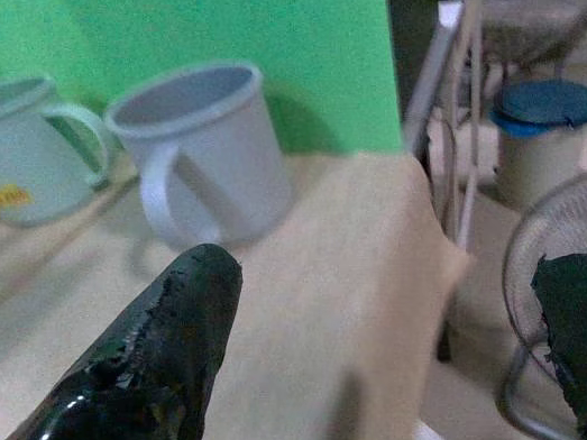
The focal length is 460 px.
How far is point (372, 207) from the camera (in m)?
0.265
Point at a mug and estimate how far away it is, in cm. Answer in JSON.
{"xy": [194, 130], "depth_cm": 20.6}
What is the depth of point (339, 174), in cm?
29.7
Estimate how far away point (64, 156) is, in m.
0.307
